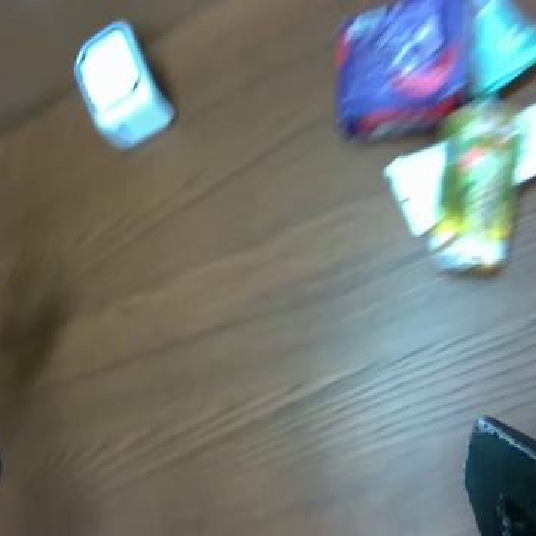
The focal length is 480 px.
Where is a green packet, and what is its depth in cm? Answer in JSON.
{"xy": [469, 237], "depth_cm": 41.4}
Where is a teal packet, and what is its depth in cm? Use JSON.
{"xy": [517, 43], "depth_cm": 45.0}
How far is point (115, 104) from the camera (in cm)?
62.8
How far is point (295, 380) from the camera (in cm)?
50.6
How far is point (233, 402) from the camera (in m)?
0.53
